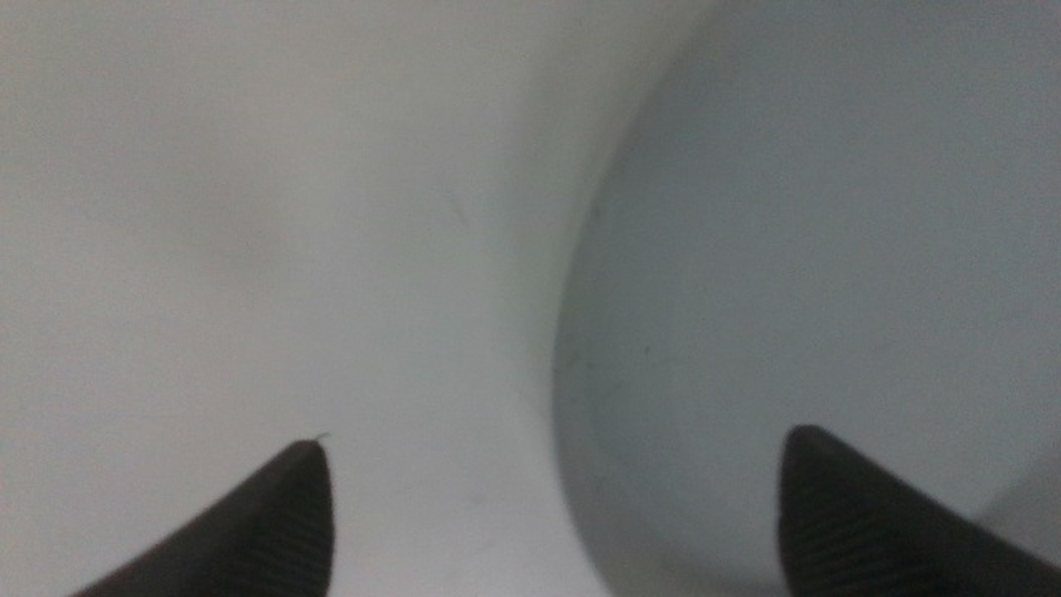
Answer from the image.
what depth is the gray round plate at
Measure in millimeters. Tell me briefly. About 181 millimetres.
